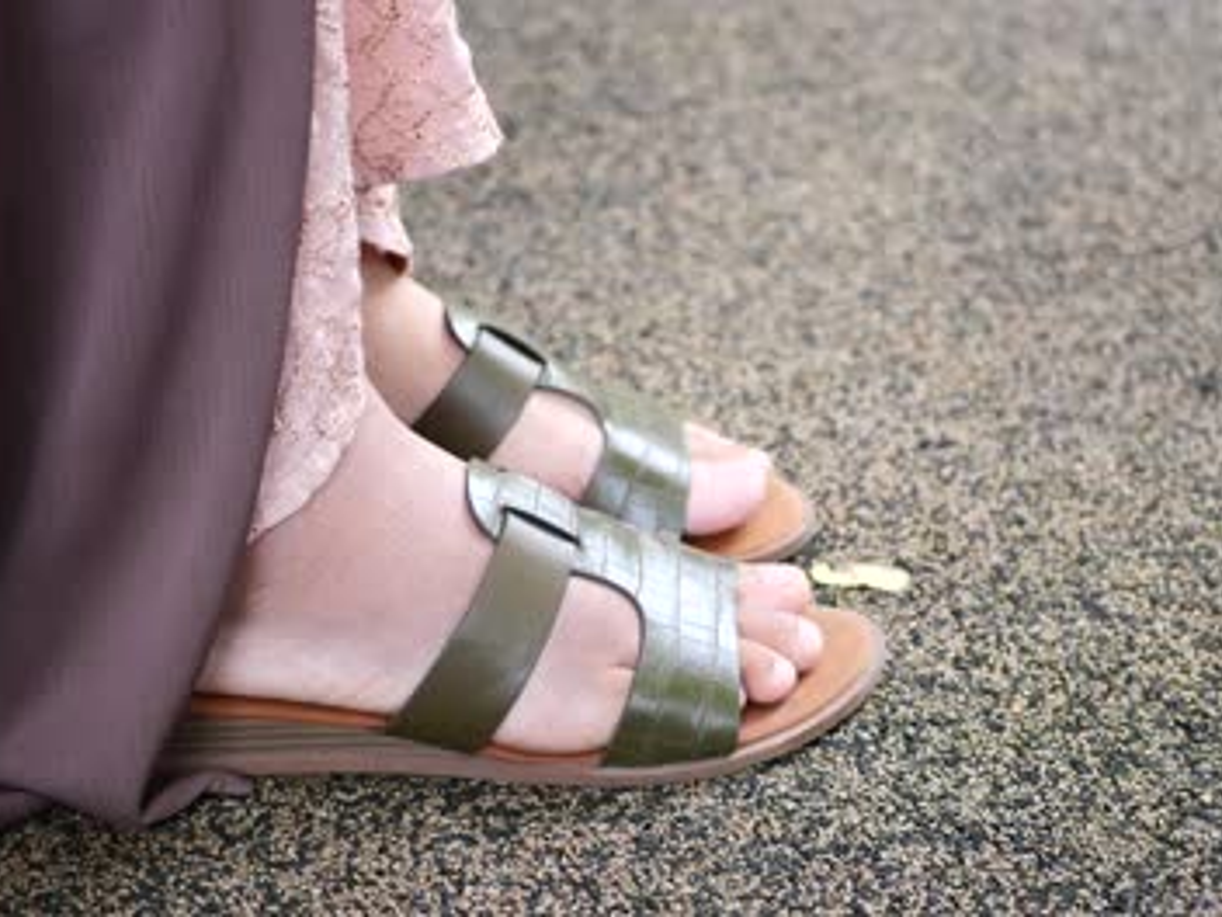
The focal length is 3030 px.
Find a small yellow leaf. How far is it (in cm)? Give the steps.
Location: (862, 578)
Opposite edges: (814, 571), (911, 581)
Apparent size = √((911 − 814)² + (581 − 571)²) = 98 px
Physical size ≈ 3.6 cm
Distance = focal length × physical size / apparent size = 3030 × 3.6 / 98 = 111.3 cm
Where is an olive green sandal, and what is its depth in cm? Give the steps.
Location: (508, 651)
Opposite edges: (175, 734), (876, 630)
Apparent size = √((876 − 175)² + (734 − 630)²) = 709 px
Physical size ≈ 23.9 cm
Distance = focal length × physical size / apparent size = 3030 × 23.9 / 709 = 102.1 cm
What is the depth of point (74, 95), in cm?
91.4
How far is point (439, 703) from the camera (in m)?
1.01
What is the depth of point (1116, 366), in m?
1.26
